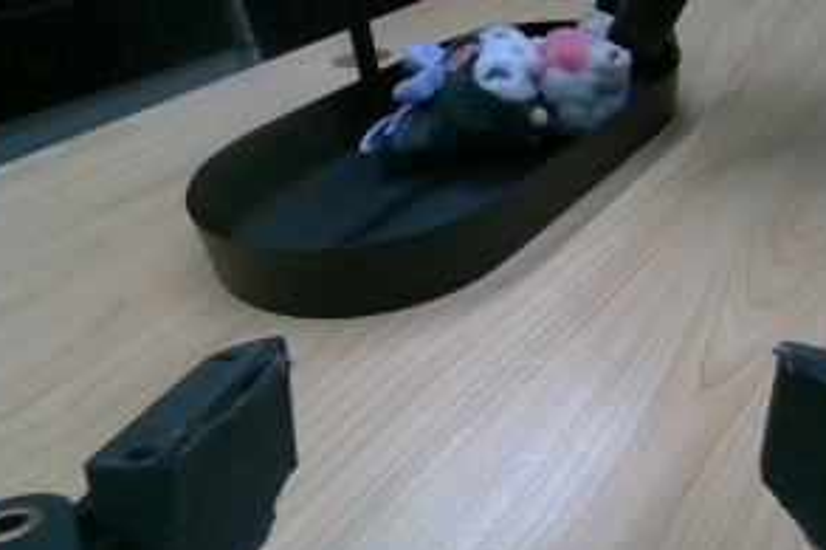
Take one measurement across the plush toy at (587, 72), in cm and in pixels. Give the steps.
True span ≈ 4.3 cm
Endpoints: (538, 83), (629, 64)
Span in the image = √((629 - 538)² + (83 - 64)²) = 93 px
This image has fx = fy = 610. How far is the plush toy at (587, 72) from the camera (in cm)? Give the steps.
Distance = focal length × true span / span in the image = 610 × 4.3 / 93 = 28.2 cm
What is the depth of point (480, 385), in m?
0.20
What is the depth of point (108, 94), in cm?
136.7
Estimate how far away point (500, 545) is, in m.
0.15
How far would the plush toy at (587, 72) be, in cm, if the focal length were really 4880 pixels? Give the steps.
Distance = focal length × true span / span in the image = 4880 × 4.3 / 93 = 225.6 cm
